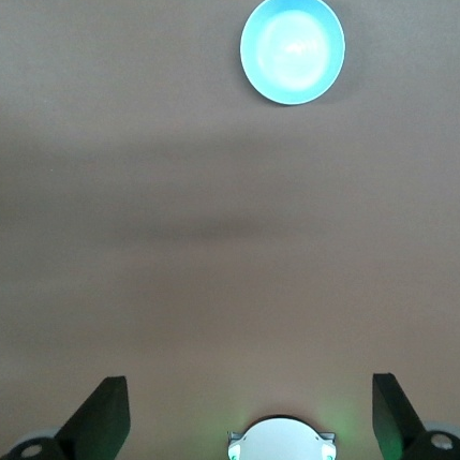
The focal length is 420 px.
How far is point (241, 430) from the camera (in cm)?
71.3
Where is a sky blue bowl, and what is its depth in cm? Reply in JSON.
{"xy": [293, 38], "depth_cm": 49.9}
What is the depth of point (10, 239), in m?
0.61
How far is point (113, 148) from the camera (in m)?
0.56
